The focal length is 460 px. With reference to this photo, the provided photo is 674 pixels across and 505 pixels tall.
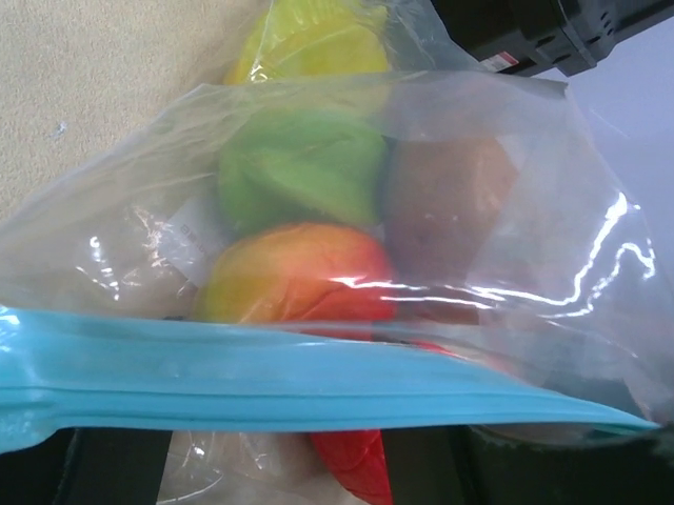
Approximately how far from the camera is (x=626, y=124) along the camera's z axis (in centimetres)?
60.2

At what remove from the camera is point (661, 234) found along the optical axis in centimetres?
61.7

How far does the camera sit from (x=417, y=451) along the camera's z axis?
0.298ft

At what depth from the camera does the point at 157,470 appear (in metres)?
0.113

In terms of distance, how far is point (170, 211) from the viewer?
5.96 inches

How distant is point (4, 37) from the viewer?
0.125m

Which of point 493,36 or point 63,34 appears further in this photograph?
point 493,36

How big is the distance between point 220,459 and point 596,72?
654mm

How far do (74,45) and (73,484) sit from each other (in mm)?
136

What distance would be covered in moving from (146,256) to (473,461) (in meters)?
0.116

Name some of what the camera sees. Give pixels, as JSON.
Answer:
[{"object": "red-yellow fruit", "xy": [299, 276]}]

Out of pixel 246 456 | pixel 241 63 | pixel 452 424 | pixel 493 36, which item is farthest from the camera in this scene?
pixel 493 36

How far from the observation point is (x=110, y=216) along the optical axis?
138mm

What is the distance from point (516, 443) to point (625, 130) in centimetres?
67.4

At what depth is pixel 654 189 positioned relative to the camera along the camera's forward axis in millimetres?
607

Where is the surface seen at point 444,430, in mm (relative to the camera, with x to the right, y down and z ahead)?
(17, 29, 75)

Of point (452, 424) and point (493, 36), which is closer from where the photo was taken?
point (452, 424)

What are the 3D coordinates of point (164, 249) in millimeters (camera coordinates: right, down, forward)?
(-57, -1, 147)
